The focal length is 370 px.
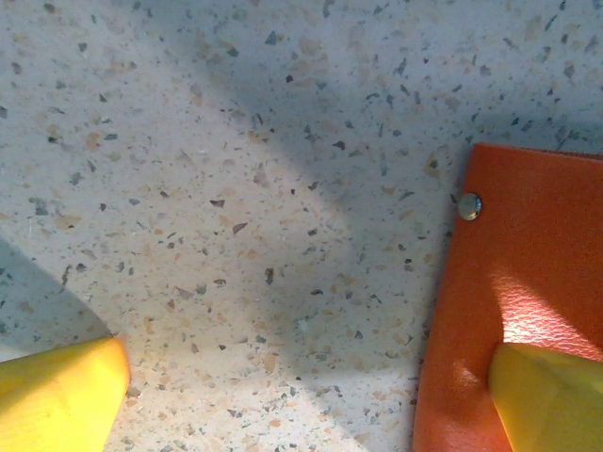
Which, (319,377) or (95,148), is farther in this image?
(319,377)

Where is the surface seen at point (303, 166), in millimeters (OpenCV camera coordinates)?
(1, -14, 85)

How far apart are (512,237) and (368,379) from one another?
0.05m

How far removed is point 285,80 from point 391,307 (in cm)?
6.2

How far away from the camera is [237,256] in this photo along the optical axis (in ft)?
0.29

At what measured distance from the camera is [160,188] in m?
0.08

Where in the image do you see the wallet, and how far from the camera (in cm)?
(528, 283), 8.4 cm

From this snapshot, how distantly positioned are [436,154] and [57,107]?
0.09 metres

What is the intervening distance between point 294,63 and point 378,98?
0.02m

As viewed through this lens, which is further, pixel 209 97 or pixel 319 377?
pixel 319 377

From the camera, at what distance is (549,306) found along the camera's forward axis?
3.35 inches

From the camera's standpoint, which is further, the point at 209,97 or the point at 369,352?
the point at 369,352

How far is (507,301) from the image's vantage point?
86mm

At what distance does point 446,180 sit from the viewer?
89 millimetres

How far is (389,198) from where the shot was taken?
0.290ft

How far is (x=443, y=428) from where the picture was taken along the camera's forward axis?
9.8 cm

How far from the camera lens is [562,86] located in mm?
85

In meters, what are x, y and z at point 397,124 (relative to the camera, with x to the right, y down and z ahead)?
(0.022, -0.023, 0.084)
